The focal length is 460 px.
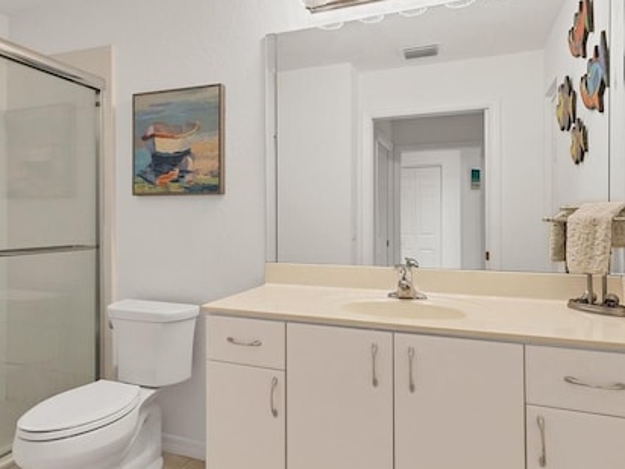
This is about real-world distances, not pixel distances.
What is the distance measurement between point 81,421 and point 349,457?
923 mm

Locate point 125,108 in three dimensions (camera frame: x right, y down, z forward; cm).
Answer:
(-96, -64, 234)

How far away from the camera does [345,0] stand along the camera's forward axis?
1.93m

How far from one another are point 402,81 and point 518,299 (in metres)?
0.95

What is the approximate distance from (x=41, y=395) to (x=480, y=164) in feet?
7.15

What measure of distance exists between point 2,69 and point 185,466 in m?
1.94

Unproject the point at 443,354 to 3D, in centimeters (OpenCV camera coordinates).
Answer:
(37, 34, 132)

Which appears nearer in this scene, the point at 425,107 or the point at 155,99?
the point at 425,107

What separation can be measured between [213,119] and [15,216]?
3.25 feet

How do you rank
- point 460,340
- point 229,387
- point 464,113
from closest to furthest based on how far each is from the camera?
1. point 460,340
2. point 229,387
3. point 464,113

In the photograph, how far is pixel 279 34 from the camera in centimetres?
205

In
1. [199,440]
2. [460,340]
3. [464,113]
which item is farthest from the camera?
[199,440]

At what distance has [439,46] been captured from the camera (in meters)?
1.85

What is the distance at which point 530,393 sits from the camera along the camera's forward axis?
124 centimetres

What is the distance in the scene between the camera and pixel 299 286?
2.01 meters

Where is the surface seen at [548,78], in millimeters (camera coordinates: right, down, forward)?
(850, -564, 1739)

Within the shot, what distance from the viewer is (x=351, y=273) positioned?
1950 millimetres

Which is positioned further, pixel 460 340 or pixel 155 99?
pixel 155 99

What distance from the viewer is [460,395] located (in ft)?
4.25

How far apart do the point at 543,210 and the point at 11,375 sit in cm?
232

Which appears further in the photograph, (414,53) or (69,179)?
(69,179)

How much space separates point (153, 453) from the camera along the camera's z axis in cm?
204

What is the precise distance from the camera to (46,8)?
250 cm
